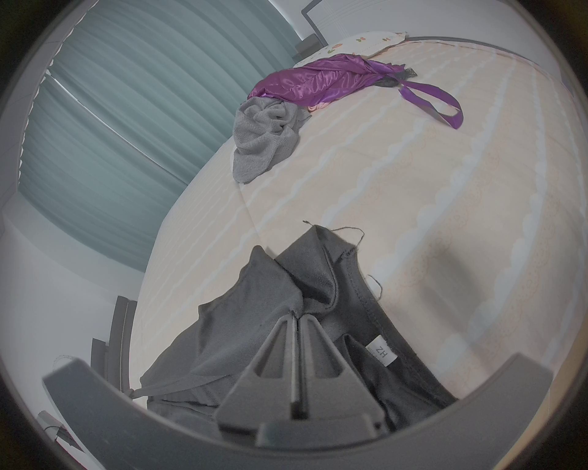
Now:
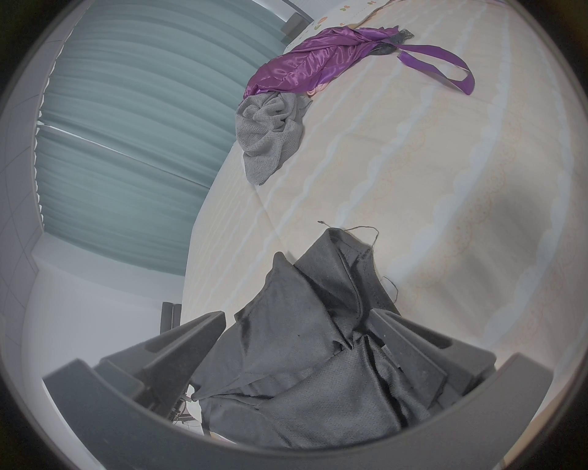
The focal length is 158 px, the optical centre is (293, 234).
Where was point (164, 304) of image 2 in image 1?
[119, 298]
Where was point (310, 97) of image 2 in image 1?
[310, 112]
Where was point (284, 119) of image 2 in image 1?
[283, 125]
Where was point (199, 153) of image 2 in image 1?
[186, 146]
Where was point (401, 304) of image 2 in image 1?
[385, 302]
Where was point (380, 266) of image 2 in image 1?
[364, 265]
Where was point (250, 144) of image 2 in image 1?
[245, 142]
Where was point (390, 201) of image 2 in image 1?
[376, 207]
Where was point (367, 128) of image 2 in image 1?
[361, 144]
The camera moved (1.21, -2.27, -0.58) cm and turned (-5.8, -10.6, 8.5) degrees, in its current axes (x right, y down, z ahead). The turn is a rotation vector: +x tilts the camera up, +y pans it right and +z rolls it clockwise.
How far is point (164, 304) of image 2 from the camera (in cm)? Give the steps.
Match in image 1: (119, 298)
Lens distortion: too large to triangulate
Depth by eye ≈ 175.7 cm
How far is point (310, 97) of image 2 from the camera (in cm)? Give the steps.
Match in image 1: (310, 112)
Lens distortion: too large to triangulate
Depth by eye ≈ 30.6 cm
